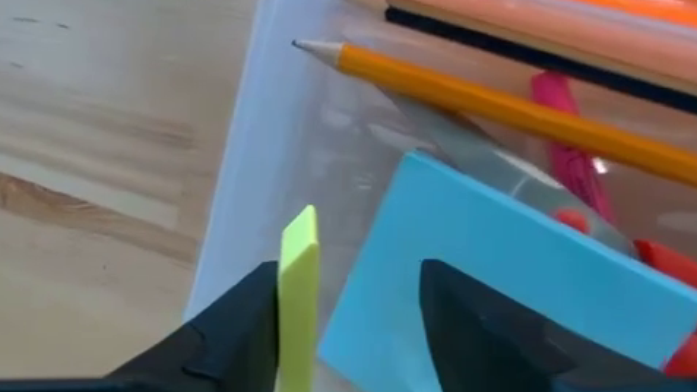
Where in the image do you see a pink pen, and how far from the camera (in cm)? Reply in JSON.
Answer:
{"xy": [576, 173], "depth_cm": 13.1}

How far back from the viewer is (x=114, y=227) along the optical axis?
175 millimetres

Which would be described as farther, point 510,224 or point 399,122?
point 399,122

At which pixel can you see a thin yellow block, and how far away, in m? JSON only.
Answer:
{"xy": [297, 322], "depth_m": 0.095}

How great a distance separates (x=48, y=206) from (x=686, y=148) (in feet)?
0.71

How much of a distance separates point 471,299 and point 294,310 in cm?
3.4

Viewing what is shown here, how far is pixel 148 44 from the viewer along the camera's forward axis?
164 mm

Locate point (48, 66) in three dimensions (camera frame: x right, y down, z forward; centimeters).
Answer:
(-11.7, -5.1, 17.5)

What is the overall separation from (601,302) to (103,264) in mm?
169

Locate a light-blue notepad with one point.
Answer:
(496,285)

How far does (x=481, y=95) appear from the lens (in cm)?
12.2

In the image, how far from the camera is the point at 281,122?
0.15m

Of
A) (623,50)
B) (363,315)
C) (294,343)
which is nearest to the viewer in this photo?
(294,343)

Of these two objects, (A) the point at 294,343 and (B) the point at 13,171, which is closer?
(A) the point at 294,343

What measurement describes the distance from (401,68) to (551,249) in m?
0.06

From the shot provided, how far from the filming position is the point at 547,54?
12.5 centimetres

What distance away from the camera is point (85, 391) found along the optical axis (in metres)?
0.03

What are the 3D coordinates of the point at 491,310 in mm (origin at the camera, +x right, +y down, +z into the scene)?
(23, 19, 80)

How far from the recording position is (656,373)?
0.06 metres

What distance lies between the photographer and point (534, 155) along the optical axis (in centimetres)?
13.7
